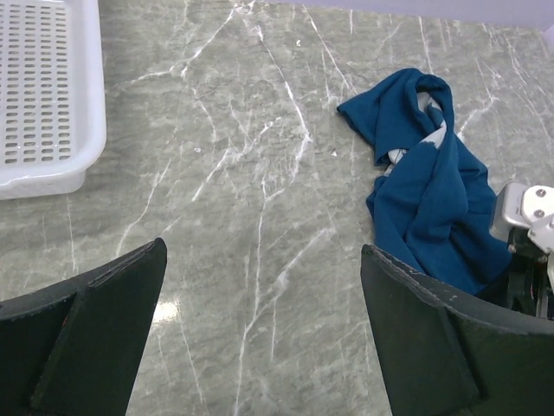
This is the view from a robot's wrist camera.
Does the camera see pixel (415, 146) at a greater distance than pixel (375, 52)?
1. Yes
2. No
2
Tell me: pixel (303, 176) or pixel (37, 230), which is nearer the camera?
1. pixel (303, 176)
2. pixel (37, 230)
2
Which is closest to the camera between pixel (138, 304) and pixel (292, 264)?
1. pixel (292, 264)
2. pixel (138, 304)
2
